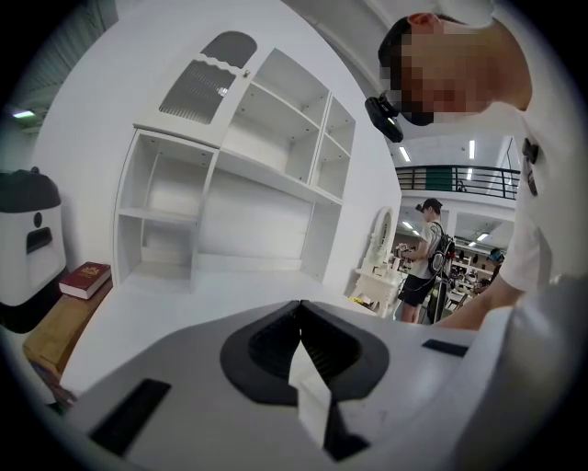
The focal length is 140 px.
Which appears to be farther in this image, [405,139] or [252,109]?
[405,139]

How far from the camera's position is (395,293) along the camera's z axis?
1260 millimetres

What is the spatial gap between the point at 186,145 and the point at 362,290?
1735 mm

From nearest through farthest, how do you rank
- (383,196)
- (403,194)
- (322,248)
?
(322,248)
(383,196)
(403,194)

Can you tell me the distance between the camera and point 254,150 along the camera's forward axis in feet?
2.161

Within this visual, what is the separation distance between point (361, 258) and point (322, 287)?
3.136 ft

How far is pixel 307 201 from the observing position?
954 mm

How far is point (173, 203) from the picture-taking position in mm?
500

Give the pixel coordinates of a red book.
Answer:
[84, 278]

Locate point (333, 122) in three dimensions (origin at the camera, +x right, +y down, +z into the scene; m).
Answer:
(0.267, -0.801, 0.825)

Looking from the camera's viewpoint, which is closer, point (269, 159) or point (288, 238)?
point (269, 159)

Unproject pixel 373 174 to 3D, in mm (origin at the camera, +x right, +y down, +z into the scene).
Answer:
(864, -670, 1378)

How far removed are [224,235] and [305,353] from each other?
2.091 ft

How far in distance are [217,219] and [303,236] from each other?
588mm

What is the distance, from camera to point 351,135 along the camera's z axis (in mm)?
774

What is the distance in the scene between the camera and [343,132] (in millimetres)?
827

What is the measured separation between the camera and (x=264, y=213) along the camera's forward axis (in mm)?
793

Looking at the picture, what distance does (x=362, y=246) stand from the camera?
58.37 inches
